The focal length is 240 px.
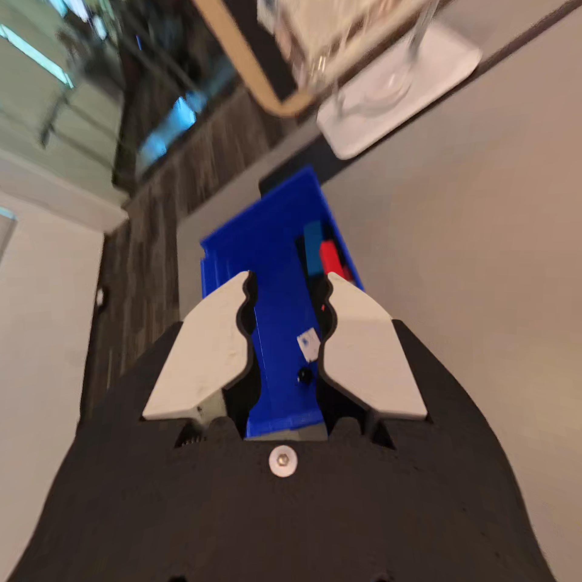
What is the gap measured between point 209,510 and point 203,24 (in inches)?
196.19

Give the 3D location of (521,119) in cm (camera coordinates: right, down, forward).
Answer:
(28.1, -20.9, 29.8)

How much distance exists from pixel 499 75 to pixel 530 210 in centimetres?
21.1

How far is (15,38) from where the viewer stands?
3.25 metres

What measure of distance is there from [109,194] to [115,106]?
253.5 cm

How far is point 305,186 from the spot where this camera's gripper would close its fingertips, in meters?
0.24

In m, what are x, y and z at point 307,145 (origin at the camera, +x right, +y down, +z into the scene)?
(0.032, -0.290, 0.486)

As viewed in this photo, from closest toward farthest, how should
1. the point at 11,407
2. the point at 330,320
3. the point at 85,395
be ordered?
the point at 330,320 → the point at 11,407 → the point at 85,395

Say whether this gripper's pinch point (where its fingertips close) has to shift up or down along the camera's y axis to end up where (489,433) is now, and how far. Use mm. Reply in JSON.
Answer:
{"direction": "down", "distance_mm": 43}

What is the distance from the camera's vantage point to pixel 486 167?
0.30 meters

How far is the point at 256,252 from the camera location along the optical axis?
1.441 ft

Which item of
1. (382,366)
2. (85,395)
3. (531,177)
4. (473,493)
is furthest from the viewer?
(85,395)

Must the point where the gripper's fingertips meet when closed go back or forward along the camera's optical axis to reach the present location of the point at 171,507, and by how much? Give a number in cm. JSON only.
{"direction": "back", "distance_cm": 10.1}

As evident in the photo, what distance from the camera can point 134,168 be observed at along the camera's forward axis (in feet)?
10.76

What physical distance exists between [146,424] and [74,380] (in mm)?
2827

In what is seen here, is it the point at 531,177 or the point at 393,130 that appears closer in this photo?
the point at 531,177

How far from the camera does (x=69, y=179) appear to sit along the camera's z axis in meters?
2.63

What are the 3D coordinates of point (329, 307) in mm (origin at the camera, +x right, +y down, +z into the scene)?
(16, 7, 100)

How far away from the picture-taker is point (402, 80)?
15.67 inches

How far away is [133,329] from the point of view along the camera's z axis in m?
2.06

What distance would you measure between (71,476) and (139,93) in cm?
605.1

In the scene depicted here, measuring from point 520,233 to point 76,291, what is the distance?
10.563 ft

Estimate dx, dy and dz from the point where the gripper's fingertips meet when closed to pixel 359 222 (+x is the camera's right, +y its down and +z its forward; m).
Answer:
(0.106, -0.096, 0.229)

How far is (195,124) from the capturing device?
2.61m

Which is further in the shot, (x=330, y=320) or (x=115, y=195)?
(x=115, y=195)

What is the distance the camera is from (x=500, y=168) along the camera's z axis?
29.4cm

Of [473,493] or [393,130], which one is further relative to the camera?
[393,130]
